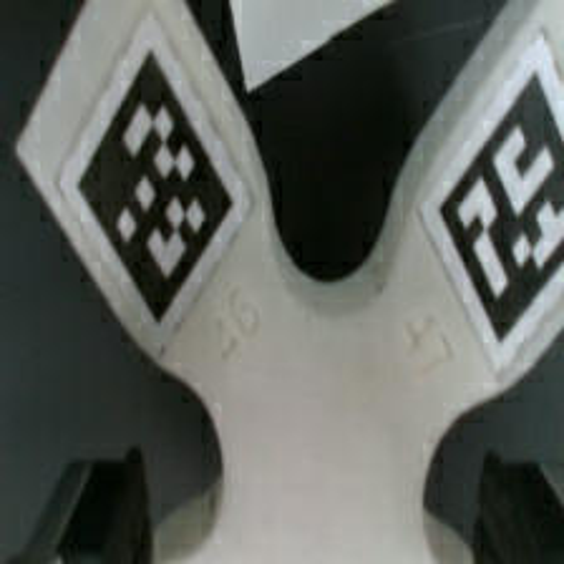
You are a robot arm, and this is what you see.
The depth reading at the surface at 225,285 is 7.4 cm.
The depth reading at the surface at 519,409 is 12.0 cm.
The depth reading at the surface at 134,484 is 7.6 cm.
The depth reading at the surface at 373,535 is 8.3 cm.
